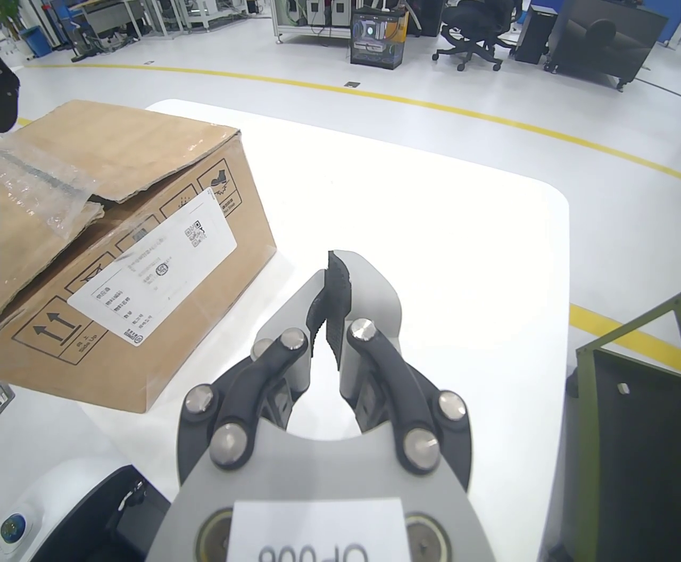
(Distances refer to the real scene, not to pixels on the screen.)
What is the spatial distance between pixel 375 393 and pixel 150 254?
0.199 m

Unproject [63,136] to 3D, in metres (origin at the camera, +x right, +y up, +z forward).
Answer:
(-0.278, 0.143, 0.243)

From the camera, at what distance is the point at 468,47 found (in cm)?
225.5

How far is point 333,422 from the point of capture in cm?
23.6

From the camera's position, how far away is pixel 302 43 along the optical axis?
2824 millimetres

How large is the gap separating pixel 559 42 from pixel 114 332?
12.289ft

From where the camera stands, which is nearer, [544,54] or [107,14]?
[544,54]

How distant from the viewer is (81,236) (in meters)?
0.161

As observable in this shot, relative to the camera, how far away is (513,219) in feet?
1.186

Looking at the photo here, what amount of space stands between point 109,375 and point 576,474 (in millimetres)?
1121

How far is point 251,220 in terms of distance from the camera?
0.282m

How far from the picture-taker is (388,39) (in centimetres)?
216.9

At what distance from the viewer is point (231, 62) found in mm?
2607

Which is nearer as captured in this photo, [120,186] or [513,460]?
[120,186]

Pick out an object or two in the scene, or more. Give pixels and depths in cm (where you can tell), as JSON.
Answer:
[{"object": "box", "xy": [133, 223], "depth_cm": 17.3}, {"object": "rack", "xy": [629, 425]}]

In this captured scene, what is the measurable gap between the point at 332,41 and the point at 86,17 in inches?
142.83

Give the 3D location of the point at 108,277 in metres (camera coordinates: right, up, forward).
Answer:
(-0.155, -0.003, 0.172)

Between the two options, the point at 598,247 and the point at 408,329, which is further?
the point at 598,247
